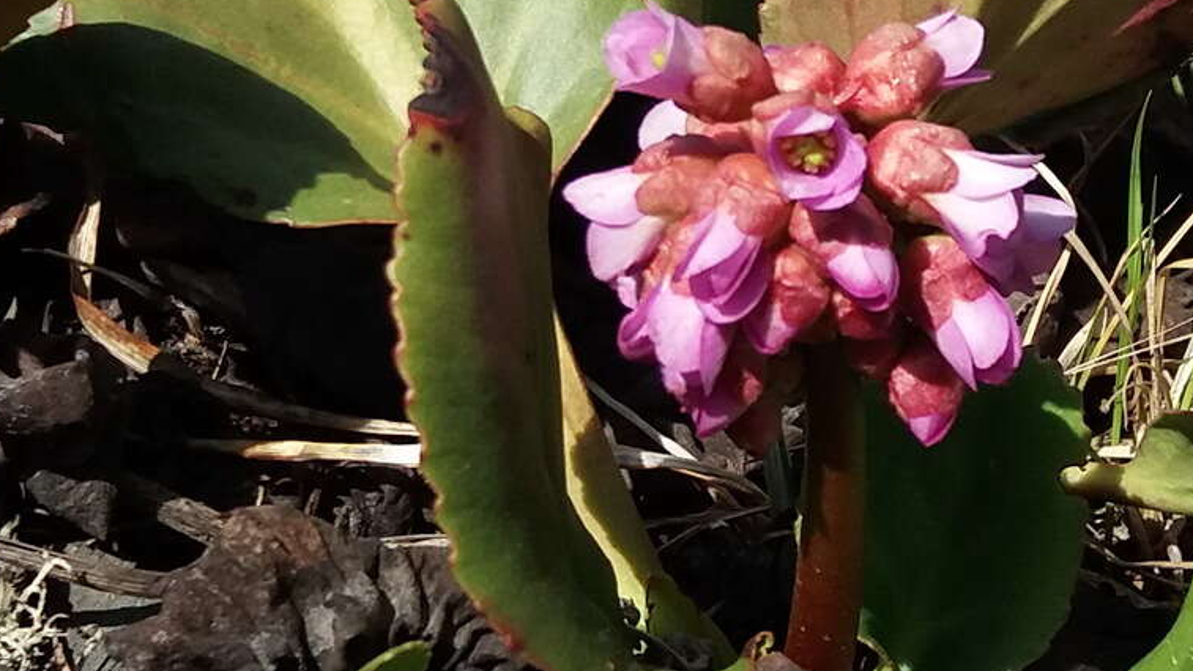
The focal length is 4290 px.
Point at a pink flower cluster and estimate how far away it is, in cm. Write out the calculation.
Pixel: (813, 218)
Opposite edges: (568, 185), (1039, 276)
Span in pixels = √((1039 - 568)² + (276 - 185)²) = 480 px
Actual span ≈ 5.8 cm
Distance = focal length · actual span / span in pixels = 4290 · 5.8 / 480 = 51.8 cm
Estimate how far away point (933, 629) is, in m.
0.576
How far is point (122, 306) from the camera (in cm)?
64.4
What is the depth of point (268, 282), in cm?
62.7
